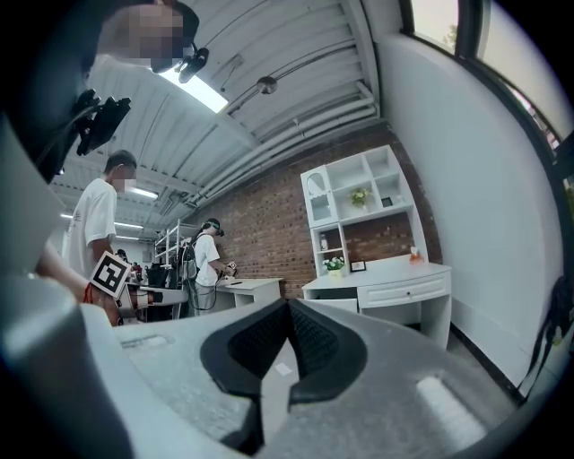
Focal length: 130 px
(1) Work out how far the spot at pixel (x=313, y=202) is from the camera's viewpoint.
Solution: About 138.0cm.
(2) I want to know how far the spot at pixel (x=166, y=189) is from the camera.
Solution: About 270.9cm.
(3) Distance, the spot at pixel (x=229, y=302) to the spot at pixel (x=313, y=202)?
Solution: About 176.5cm.
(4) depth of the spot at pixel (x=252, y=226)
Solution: About 219.5cm.
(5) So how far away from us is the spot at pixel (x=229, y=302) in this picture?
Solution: About 171.2cm.
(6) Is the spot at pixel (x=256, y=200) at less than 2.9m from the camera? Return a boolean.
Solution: True
